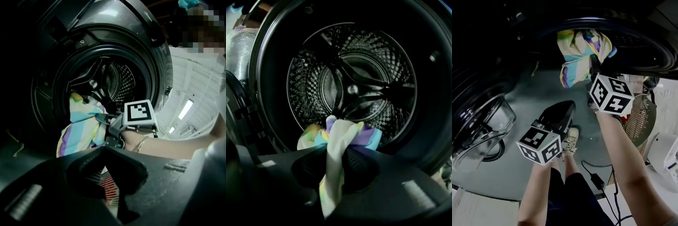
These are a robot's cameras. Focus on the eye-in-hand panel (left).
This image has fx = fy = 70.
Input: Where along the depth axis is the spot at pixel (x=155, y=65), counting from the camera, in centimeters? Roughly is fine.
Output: I'd estimate 21 cm.
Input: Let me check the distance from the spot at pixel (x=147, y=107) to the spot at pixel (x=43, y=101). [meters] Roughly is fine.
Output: About 0.28 m apart.
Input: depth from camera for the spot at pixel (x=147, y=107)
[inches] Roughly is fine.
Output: It's roughly 6 in from the lens.
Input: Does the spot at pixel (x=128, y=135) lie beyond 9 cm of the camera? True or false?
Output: true
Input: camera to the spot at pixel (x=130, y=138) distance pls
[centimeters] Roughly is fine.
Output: Around 15 cm.
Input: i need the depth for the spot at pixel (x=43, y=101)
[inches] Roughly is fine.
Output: Around 5 in.
